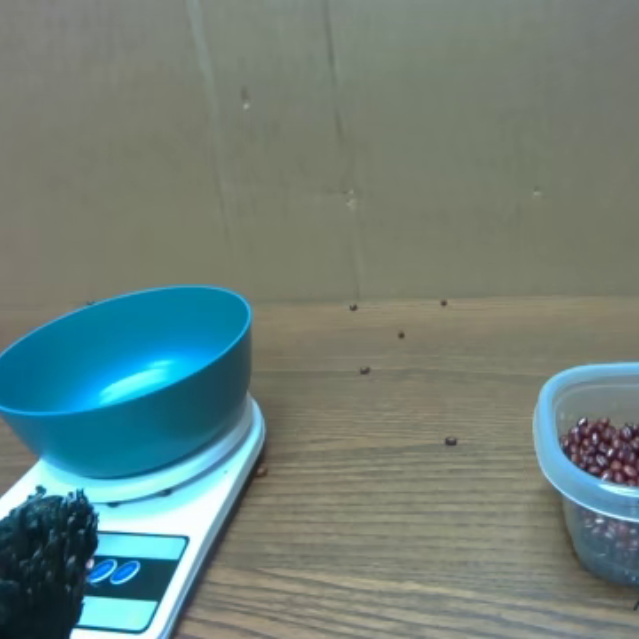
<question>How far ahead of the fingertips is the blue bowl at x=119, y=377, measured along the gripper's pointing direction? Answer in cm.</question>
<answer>30.8 cm</answer>
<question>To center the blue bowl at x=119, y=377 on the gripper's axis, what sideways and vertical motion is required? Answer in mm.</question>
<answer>left 199 mm; down 153 mm</answer>
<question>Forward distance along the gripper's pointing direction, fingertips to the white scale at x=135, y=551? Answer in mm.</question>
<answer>162 mm</answer>
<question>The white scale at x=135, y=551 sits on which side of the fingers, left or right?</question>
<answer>left</answer>
